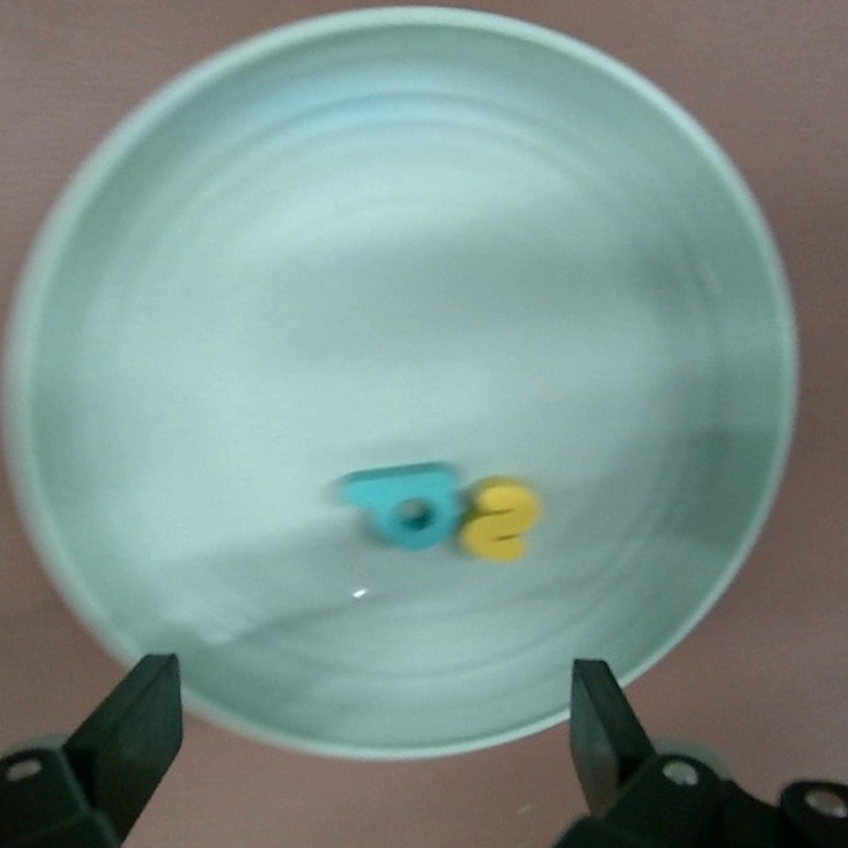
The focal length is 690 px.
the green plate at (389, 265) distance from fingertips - 10.4 centimeters
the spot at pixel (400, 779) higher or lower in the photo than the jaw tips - lower
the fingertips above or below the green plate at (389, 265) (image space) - below
